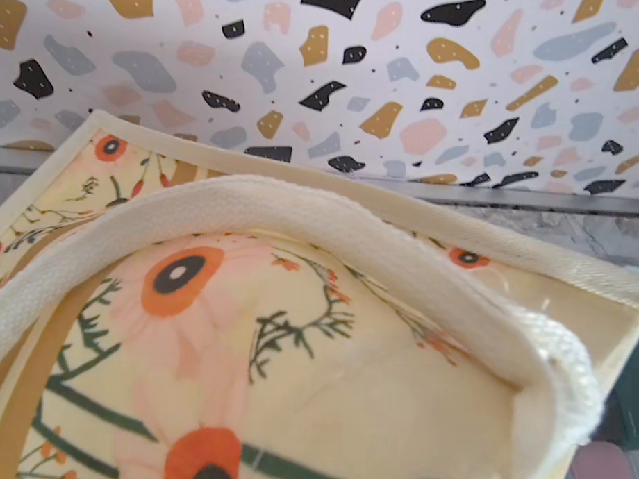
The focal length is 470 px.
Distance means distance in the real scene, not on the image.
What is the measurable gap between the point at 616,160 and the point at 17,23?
710mm

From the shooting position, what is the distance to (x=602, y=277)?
0.562ft

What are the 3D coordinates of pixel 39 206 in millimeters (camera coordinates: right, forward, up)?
(-140, 214, 15)

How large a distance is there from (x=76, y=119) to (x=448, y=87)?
37.0 centimetres

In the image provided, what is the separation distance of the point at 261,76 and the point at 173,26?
0.093m

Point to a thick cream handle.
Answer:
[93, 237]

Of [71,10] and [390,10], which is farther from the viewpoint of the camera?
[390,10]

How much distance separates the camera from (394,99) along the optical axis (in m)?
0.503

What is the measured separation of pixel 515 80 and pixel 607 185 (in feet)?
1.062

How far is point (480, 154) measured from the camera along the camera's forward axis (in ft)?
2.039

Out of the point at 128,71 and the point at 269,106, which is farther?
the point at 269,106

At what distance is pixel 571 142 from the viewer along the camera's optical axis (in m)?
0.633

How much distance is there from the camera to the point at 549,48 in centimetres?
48.5

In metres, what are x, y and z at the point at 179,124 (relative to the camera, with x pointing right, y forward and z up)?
(-0.146, 0.468, 0.109)

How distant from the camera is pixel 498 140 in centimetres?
60.1

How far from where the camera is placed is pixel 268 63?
42.6 cm

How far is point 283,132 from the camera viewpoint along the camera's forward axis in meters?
0.513

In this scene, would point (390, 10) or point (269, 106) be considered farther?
point (269, 106)
